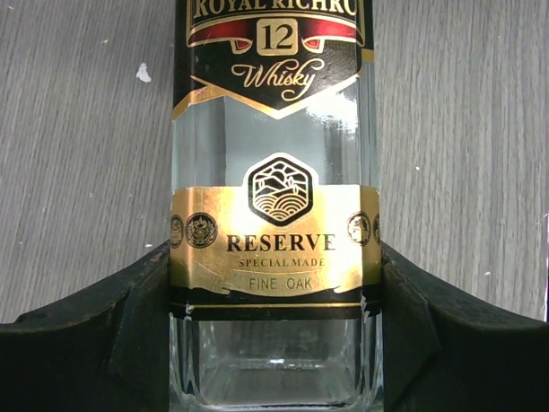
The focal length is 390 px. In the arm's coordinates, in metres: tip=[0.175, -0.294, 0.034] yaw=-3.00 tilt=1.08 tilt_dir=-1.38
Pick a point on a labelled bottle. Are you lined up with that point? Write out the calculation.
Labelled bottle: at (277, 261)
Spot straight below the gripper: (275, 245)
Error right in the image ≈ 0.006 m
Error up in the image ≈ -0.008 m
Image right, in the arm's axes = (cos(yaw), sin(yaw)) = (cos(-3.00), sin(-3.00)) = (-0.990, -0.141)
Image up, in the arm's axes = (-sin(yaw), cos(yaw)) = (0.141, -0.990)
Move = error right · image right + error up · image up = 0.006 · (-0.990, -0.141) + (-0.008) · (0.141, -0.990) = (-0.007, 0.007) m
New position = tip + move = (0.175, -0.294) + (-0.007, 0.007) = (0.168, -0.287) m
Distance to move = √((-0.007)² + 0.007²) = 0.010 m
Lined up (within 0.02 m)? 0.010 < 0.02, so yes
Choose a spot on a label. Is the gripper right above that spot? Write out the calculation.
Label: at (274, 39)
Spot straight below the gripper: (275, 245)
Error right in the image ≈ 0.006 m
Error up in the image ≈ 0.057 m
Image right, in the arm's axes = (cos(yaw), sin(yaw)) = (cos(-3.00), sin(-3.00)) = (-0.990, -0.141)
Image up, in the arm's axes = (-sin(yaw), cos(yaw)) = (0.141, -0.990)
Move = error right · image right + error up · image up = 0.006 · (-0.990, -0.141) + 0.057 · (0.141, -0.990) = (0.002, -0.057) m
New position = tip + move = (0.175, -0.294) + (0.002, -0.057) = (0.177, -0.351) m
Distance to move = √(0.002² + (-0.057)²) = 0.057 m
Lined up (within 0.02 m)? 0.057 ≥ 0.02, so no
